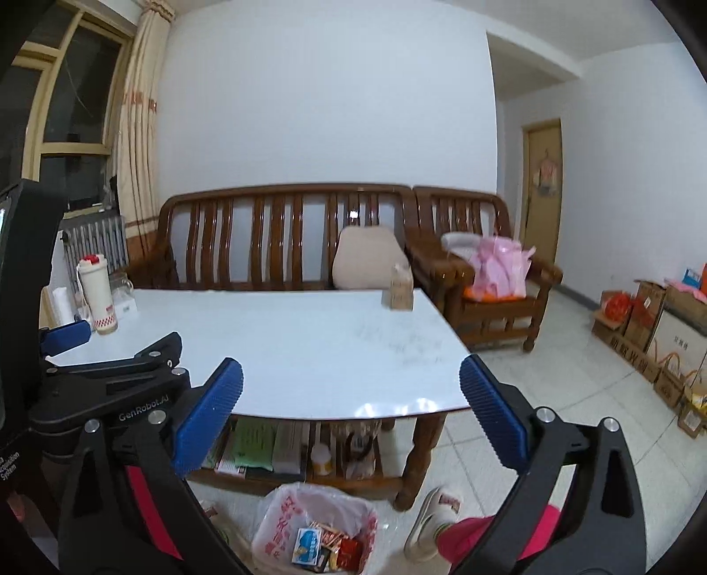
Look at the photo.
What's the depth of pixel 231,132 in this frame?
It's about 142.1 cm away.
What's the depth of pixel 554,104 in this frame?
It's about 192.5 cm away.
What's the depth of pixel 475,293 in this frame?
It's about 116.3 cm away.
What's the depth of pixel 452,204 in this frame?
It's about 164.4 cm away.
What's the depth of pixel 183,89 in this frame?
It's about 125.0 cm away.
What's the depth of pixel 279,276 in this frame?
It's about 155.2 cm away.
